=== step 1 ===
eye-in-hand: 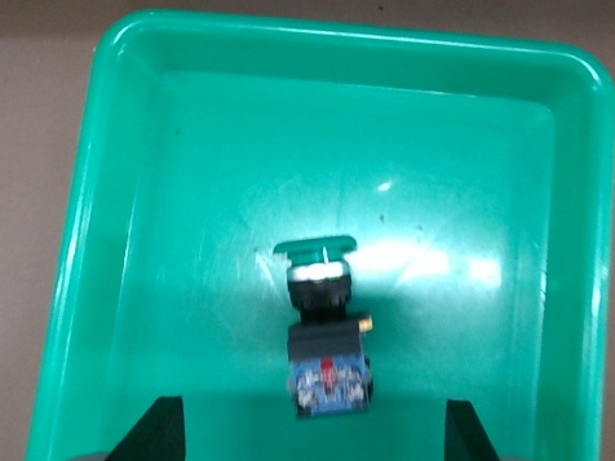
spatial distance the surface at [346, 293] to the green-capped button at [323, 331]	0.020m
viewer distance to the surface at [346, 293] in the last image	0.226m
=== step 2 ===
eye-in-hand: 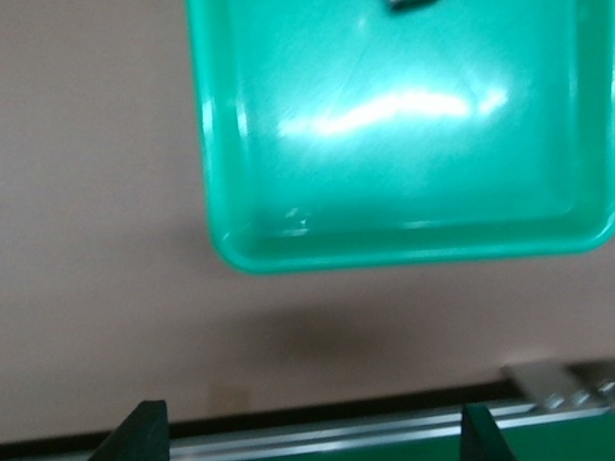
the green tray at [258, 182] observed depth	0.328m
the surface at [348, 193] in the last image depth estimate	0.324m
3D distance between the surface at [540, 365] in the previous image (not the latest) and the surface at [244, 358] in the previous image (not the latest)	0.146m
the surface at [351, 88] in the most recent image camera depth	0.316m
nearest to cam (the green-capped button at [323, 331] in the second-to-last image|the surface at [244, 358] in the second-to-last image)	the green-capped button at [323, 331] in the second-to-last image
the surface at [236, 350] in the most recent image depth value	0.346m
